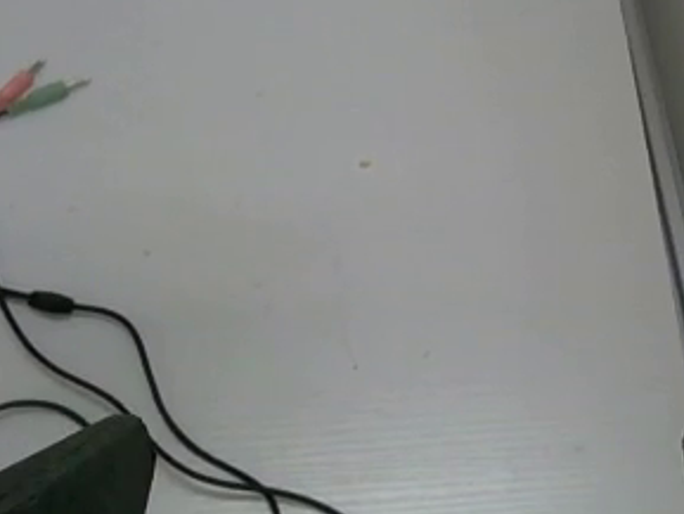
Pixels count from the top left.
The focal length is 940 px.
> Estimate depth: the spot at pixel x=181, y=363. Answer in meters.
0.476 m
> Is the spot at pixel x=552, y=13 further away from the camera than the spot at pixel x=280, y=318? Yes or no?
yes
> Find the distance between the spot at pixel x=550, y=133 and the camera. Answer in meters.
0.551 m
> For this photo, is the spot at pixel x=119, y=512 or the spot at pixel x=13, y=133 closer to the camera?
the spot at pixel x=119, y=512
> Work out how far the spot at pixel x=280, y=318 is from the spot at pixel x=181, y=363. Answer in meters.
0.055 m
